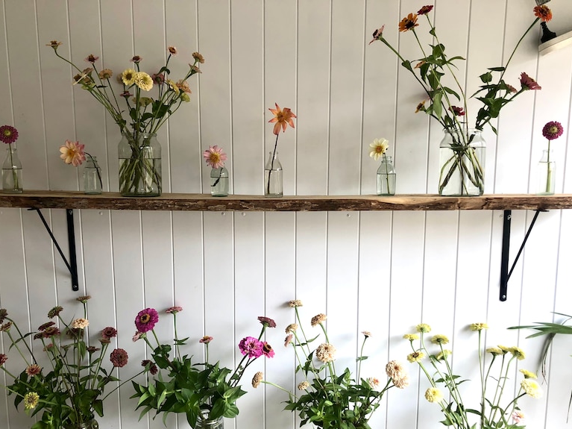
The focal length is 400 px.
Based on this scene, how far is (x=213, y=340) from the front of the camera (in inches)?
49.6

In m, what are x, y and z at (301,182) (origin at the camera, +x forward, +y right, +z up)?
(1.21, 0.05, 0.10)

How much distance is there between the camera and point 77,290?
125cm

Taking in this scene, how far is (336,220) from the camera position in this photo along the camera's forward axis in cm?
122

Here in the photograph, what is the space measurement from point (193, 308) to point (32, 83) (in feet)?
2.77

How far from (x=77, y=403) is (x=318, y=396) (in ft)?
2.27

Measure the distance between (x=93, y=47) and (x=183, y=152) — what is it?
16.1 inches

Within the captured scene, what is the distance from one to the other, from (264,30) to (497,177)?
2.69 ft

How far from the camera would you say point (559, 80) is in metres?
1.18

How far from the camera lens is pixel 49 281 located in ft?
4.12

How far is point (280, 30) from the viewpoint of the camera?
3.84 ft

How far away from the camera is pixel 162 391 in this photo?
1.13 metres

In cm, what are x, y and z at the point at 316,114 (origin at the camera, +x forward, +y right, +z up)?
(119, 9, 30)

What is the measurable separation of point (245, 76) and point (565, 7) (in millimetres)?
939

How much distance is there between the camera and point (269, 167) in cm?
114

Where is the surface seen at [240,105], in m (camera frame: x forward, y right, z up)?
(1.19, -0.14, 0.33)

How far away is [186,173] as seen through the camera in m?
1.21

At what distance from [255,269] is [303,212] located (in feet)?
0.76
